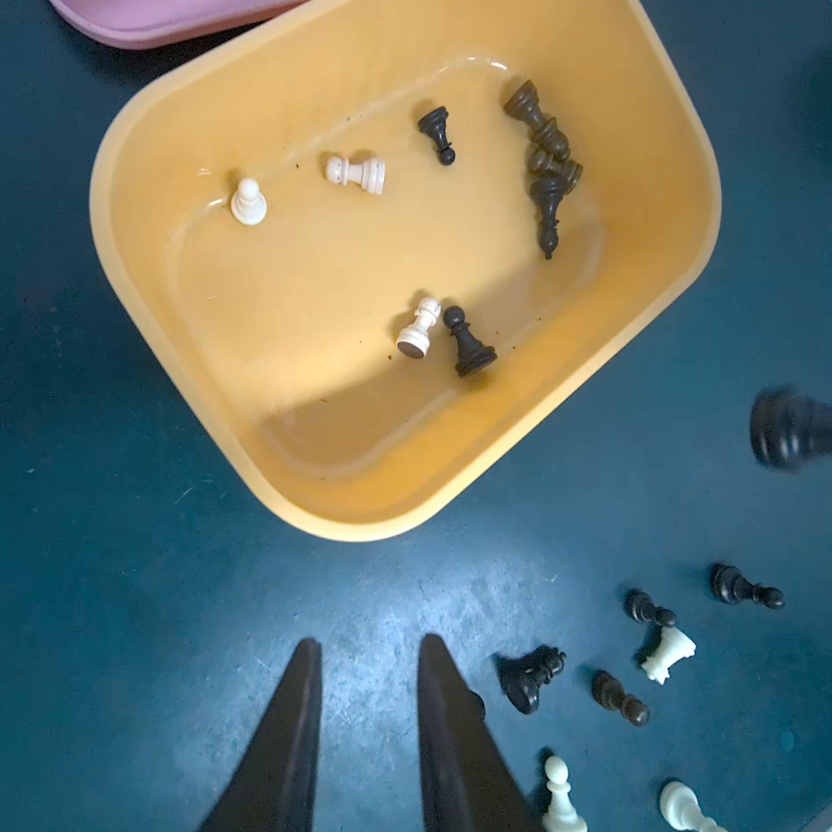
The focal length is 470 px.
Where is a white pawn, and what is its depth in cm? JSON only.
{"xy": [344, 172], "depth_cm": 22.2}
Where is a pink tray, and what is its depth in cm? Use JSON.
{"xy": [148, 30], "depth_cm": 19.9}
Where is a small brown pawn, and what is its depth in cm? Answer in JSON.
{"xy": [609, 694], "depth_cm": 24.8}
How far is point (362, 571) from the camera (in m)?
0.225
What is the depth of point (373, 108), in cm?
23.3
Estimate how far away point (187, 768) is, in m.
0.201
